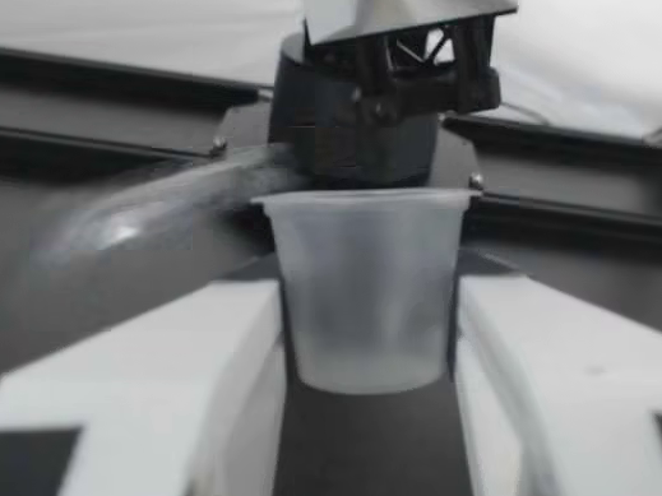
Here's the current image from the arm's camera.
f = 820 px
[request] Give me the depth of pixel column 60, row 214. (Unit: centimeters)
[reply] 51.7 cm.
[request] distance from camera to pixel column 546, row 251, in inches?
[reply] 21.5 in.
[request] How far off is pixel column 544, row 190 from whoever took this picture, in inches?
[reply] 25.0 in.
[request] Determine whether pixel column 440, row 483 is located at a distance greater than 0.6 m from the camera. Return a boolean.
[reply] False
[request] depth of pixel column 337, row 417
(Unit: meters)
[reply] 0.389 m.
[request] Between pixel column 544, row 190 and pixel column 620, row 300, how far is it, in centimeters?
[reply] 15.5 cm.
